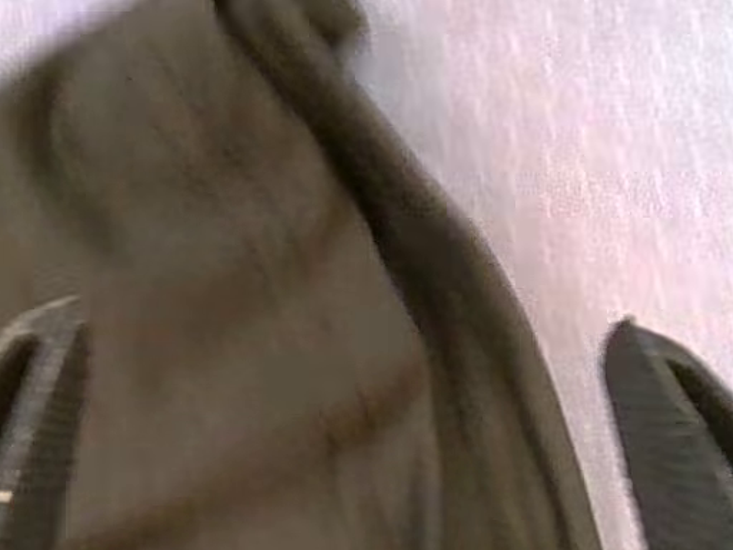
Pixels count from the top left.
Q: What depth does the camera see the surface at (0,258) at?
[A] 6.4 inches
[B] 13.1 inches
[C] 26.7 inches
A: A
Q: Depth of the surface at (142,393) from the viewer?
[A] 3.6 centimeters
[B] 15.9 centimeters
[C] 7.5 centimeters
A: B
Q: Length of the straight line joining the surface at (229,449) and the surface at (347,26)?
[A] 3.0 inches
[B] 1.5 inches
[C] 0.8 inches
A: A
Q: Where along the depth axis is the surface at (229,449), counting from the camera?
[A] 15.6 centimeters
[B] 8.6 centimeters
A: A
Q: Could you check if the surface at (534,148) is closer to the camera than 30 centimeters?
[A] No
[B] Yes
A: B
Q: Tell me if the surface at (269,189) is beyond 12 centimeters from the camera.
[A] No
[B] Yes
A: B
